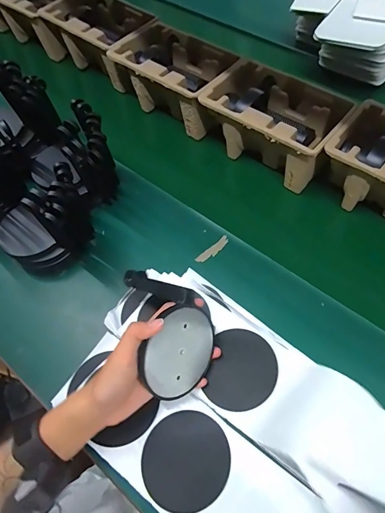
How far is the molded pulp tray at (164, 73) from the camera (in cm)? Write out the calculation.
Opposite edges: (107, 52), (237, 60)
Physical span ≈ 25.5 cm
Span in the image = √((237 - 107)² + (60 - 52)²) = 130 px
Focal length ≈ 340 px
Depth = focal length × physical span / span in the image = 340 × 25.5 / 130 = 66.7 cm
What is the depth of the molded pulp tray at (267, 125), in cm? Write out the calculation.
Opposite edges: (201, 92), (325, 159)
Physical span ≈ 24.7 cm
Span in the image = √((325 - 201)² + (159 - 92)²) = 141 px
Depth = focal length × physical span / span in the image = 340 × 24.7 / 141 = 59.6 cm
